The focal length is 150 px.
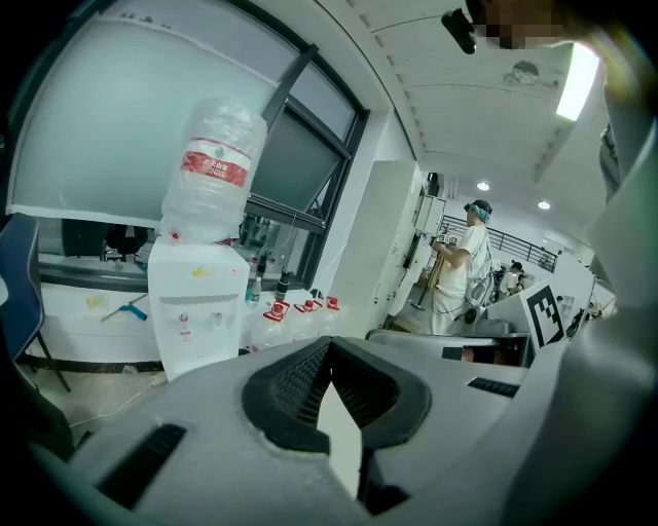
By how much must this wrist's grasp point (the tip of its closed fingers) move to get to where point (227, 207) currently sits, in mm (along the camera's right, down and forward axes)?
(-316, -216, 297)

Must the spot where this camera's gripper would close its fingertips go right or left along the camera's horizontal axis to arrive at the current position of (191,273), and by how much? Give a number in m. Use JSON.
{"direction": "left", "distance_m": 0.377}

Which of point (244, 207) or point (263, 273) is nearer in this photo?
point (244, 207)

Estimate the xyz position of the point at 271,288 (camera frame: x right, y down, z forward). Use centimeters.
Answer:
(-52.2, 24.9, 134.7)

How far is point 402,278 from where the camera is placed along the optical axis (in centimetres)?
186.3

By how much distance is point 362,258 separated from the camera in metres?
1.329

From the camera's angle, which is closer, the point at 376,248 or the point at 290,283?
the point at 376,248

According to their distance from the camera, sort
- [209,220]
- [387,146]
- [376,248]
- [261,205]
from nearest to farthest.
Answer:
[209,220] < [261,205] < [376,248] < [387,146]

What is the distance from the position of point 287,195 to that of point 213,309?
110.2 centimetres

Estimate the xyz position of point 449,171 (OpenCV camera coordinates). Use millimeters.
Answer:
(1957, -1467, 1950)

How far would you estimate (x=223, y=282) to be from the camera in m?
0.415

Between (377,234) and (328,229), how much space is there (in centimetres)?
54.3

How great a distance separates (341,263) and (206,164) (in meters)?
1.264

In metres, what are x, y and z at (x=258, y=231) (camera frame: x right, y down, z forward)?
(-0.655, -0.269, 1.347)

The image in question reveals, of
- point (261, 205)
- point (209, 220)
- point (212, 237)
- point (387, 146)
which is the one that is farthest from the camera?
point (387, 146)

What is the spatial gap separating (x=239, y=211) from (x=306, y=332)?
905 mm

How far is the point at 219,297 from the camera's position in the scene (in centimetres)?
43.5

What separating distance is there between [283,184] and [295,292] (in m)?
1.013

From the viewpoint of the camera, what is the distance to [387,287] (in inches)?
56.93

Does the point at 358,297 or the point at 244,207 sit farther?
the point at 358,297

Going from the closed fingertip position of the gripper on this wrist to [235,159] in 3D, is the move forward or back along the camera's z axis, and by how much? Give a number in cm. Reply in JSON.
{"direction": "forward", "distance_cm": 24.6}

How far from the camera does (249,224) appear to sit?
1.236m

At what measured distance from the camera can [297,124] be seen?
3.327ft

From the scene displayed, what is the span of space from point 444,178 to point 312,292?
7407 millimetres

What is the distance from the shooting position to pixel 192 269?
0.336 m

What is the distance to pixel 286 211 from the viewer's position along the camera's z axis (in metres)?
1.206

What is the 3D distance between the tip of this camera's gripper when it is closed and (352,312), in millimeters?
1305
